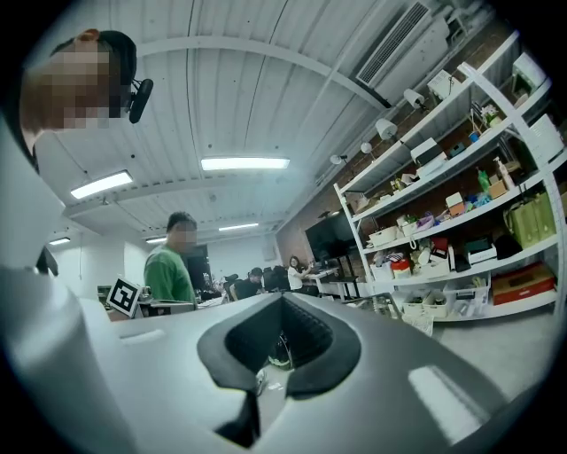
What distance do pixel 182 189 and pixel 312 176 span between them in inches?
108.55

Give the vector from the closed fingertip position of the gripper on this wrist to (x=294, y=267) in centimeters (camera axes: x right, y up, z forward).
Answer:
(24.4, -81.0, 278.8)

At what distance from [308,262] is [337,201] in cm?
212.5

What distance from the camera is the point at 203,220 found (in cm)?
371.1

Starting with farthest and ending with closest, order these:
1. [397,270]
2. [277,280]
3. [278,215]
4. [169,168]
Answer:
[278,215] → [277,280] → [169,168] → [397,270]

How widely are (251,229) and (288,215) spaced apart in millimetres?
1557

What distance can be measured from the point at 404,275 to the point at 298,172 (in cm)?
262.6

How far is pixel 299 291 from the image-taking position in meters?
2.592

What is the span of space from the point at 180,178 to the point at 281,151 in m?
1.846

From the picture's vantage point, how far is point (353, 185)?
1.595 metres

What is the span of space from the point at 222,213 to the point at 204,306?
2.569 metres

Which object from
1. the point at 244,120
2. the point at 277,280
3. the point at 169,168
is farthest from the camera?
the point at 277,280

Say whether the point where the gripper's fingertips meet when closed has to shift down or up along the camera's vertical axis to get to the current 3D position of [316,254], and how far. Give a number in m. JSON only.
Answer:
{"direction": "down", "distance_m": 0.490}

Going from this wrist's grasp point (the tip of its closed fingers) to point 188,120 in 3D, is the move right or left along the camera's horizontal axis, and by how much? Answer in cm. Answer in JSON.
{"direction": "left", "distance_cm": 113.4}

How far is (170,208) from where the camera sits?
260.6 cm

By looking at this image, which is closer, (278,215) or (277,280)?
(277,280)

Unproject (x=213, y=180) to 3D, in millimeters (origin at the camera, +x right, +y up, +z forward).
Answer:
(-1278, 880, 2200)

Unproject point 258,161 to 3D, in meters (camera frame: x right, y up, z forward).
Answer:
(-0.350, 0.911, 1.692)

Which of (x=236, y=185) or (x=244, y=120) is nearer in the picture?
(x=244, y=120)

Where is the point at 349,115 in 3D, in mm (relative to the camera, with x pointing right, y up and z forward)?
(1018, 1753, 1582)

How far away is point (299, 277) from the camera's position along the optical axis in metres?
2.728

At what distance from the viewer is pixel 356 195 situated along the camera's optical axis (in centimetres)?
220.4

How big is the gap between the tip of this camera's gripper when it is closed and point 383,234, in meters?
1.550

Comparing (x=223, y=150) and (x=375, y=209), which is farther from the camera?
(x=223, y=150)

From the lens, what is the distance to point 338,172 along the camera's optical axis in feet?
8.071

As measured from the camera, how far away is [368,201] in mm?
1510

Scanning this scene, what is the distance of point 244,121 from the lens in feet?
4.620
